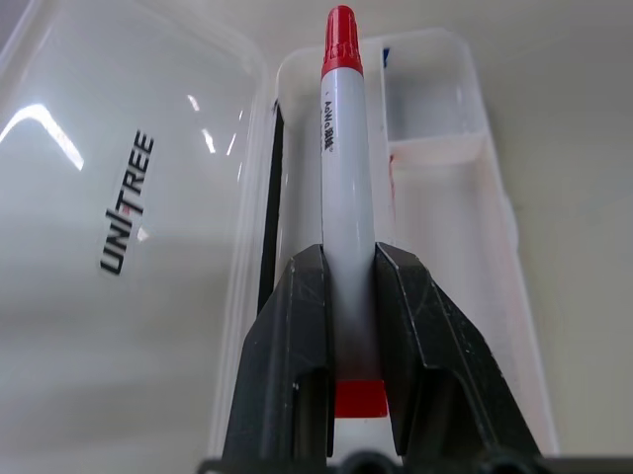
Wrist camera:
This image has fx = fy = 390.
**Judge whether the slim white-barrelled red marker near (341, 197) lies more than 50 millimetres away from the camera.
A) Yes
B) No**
A)

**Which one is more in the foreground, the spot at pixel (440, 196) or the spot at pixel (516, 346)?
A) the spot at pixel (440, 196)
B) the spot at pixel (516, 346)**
B)

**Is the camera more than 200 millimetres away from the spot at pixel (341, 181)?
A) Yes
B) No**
B)

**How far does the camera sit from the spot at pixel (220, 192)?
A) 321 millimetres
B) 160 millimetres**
B)

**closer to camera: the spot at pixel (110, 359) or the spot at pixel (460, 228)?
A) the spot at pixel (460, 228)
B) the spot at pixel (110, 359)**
B)

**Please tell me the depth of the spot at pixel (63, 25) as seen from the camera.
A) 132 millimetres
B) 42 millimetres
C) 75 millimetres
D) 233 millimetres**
A)

